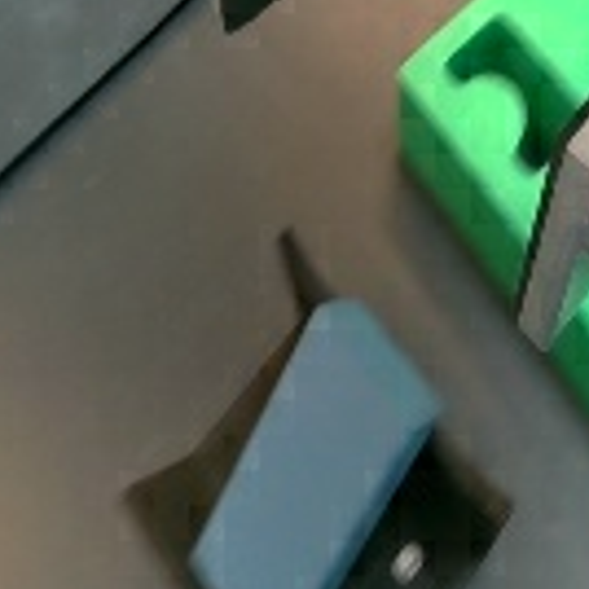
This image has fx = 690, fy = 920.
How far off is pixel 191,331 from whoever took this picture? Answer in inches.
It's roughly 13.9 inches from the lens.

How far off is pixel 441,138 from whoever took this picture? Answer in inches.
It's roughly 12.4 inches from the lens.

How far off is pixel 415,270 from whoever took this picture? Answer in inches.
It's roughly 13.6 inches from the lens.

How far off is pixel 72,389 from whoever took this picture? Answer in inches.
It's roughly 13.9 inches from the lens.

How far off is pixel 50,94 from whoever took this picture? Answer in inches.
It's roughly 15.5 inches from the lens.

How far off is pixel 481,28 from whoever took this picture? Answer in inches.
It's roughly 12.9 inches from the lens.

